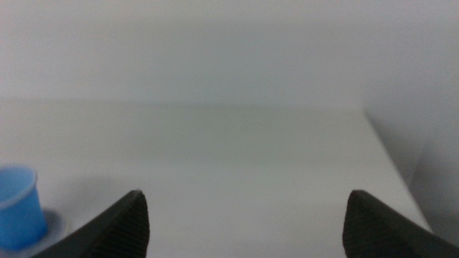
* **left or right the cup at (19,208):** left
